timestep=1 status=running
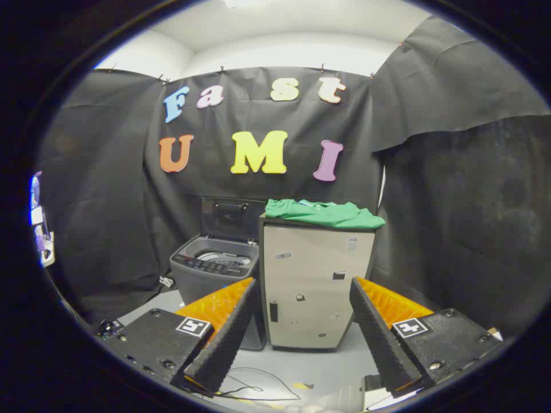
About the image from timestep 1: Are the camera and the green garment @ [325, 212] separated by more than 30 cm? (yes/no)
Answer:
Yes
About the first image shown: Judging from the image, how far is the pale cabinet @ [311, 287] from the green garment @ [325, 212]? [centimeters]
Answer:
30.7 cm
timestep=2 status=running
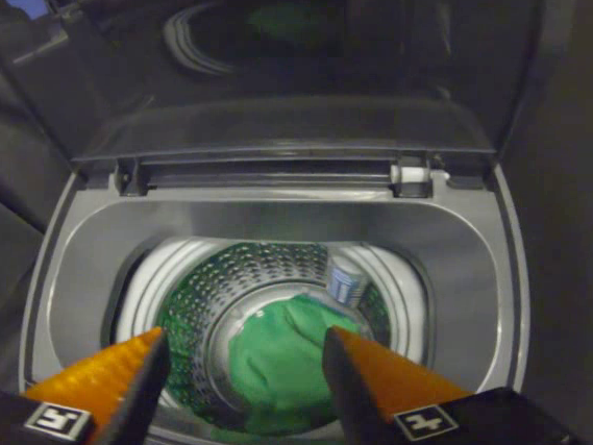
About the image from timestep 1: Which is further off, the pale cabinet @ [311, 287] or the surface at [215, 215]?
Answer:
The surface at [215, 215]
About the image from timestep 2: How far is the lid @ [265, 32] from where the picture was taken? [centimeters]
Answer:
15.9 cm
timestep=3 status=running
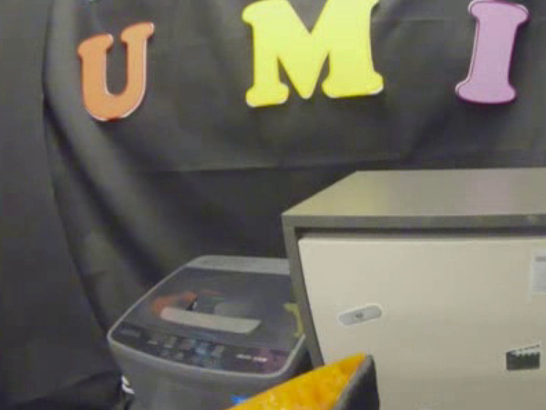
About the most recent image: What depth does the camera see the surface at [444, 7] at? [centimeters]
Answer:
92.6 cm
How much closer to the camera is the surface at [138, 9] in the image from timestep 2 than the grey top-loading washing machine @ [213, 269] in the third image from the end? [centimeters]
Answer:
46.1 cm
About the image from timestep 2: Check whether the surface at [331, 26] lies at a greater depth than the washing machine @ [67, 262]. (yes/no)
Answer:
No
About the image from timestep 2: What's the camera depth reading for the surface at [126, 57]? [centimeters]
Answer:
16.9 cm
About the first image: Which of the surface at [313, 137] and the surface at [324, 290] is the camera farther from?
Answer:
The surface at [313, 137]
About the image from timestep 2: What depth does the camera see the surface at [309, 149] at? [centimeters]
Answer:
23.6 cm
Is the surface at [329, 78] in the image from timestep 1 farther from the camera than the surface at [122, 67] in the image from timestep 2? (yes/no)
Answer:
Yes
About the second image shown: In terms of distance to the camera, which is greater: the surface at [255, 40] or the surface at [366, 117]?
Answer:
The surface at [366, 117]
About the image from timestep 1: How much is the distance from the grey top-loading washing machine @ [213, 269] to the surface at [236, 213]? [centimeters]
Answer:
35.7 cm
